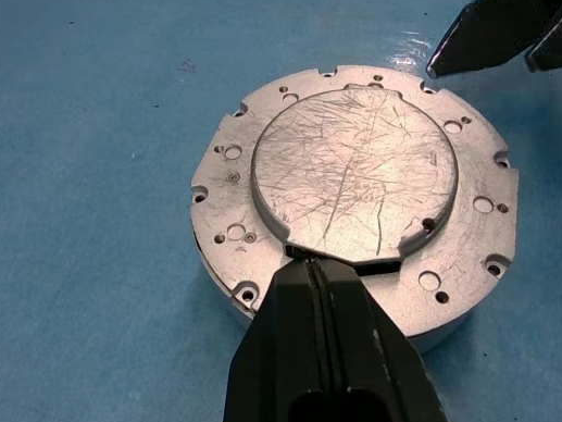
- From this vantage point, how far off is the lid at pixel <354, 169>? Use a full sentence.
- From where the picture was taken, the lid at pixel <354, 169> is about 11.2 cm away.
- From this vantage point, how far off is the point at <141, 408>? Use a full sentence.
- From where the picture was taken, the point at <141, 408> is about 12.4 cm away.
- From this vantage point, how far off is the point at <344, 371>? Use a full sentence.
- From where the picture was taken, the point at <344, 371> is about 6.2 cm away.
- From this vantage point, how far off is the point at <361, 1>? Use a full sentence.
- From where the picture was taken, the point at <361, 1> is about 23.1 cm away.
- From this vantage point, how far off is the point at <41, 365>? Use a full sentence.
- From where the picture was taken, the point at <41, 365> is about 13.1 cm away.
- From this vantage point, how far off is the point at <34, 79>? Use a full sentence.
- From where the picture was taken, the point at <34, 79> is about 20.7 cm away.
